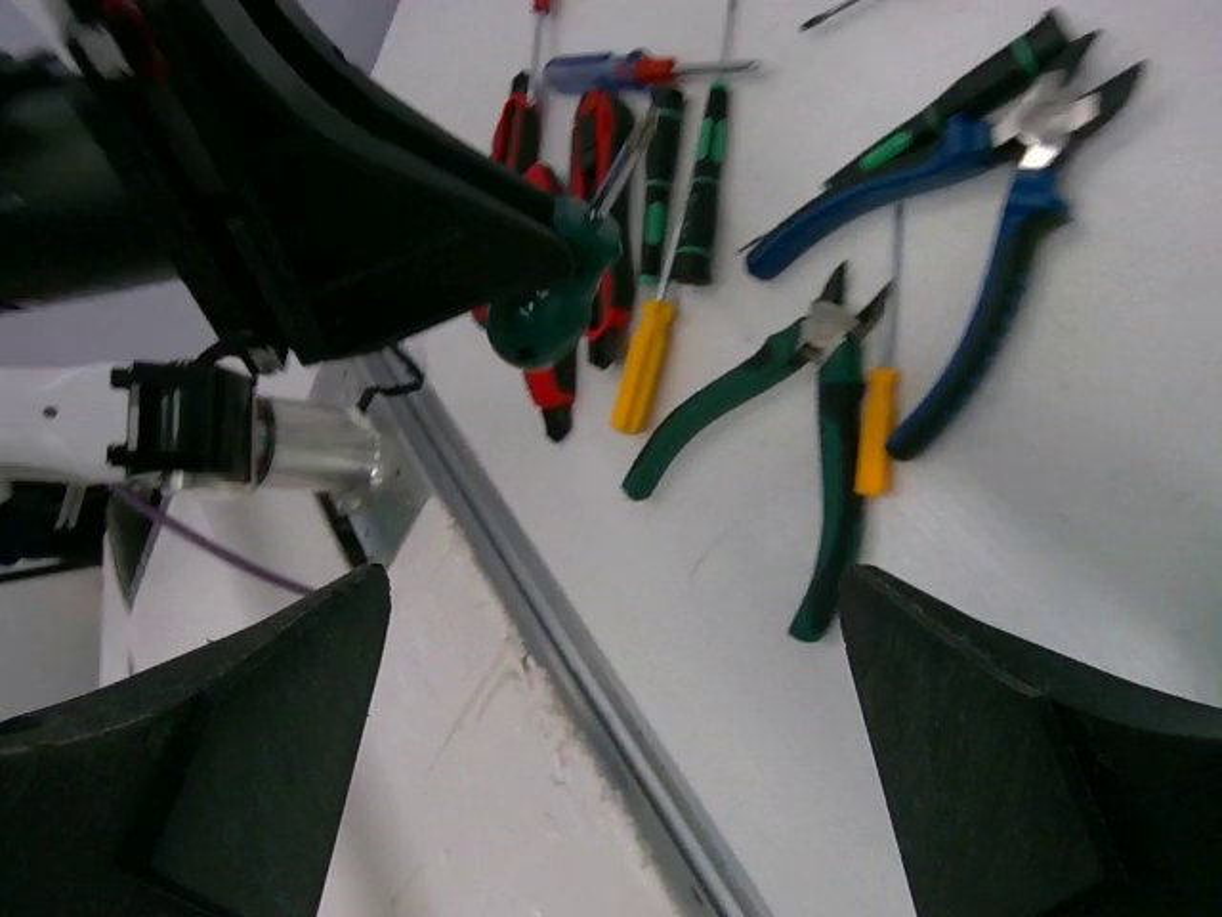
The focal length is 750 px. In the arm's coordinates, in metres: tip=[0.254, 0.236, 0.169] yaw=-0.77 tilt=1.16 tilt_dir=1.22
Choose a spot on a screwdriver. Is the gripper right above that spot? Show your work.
Screwdriver: pixel (569, 75)
Where the gripper would land: (945, 576)
Offset right in the image ≈ -0.178 m
Offset up in the image ≈ 0.284 m
Image right, in the arm's axes = (cos(yaw), sin(yaw)) = (cos(-0.77), sin(-0.77)) = (0.718, -0.696)
Image up, in the arm's axes = (-sin(yaw), cos(yaw)) = (0.696, 0.718)
Move = offset right × image right + offset up × image up = -0.178 × (0.718, -0.696) + 0.284 × (0.696, 0.718) = (0.070, 0.328) m
New position = tip + move = (0.254, 0.236) + (0.070, 0.328) = (0.324, 0.564) m
Length of the move = √(0.070² + 0.328²) = 0.335 m
Lined up (within 0.02 m)? 0.335 ≥ 0.02, so no
